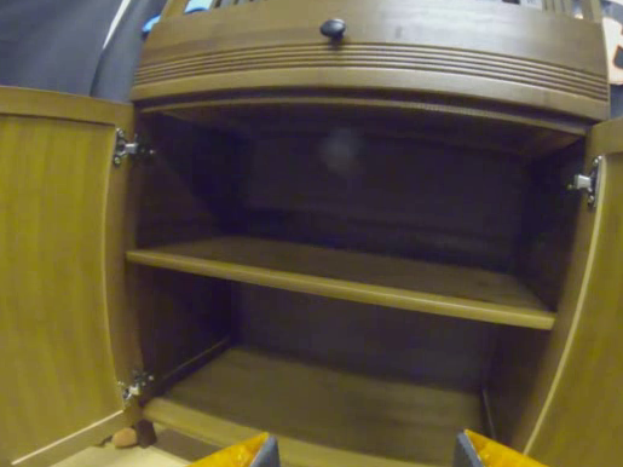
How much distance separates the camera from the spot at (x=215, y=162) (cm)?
57.8 centimeters or so.
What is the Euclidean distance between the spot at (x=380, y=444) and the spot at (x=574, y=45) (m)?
Roughly 0.615 meters in a straight line.
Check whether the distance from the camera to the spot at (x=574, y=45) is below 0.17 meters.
no
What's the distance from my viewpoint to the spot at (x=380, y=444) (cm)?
I'd estimate 46.8 centimeters.
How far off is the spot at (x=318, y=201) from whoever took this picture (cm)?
The spot at (x=318, y=201) sits about 62.1 centimeters away.
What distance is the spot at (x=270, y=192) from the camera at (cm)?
I'd say 64.2 centimeters.
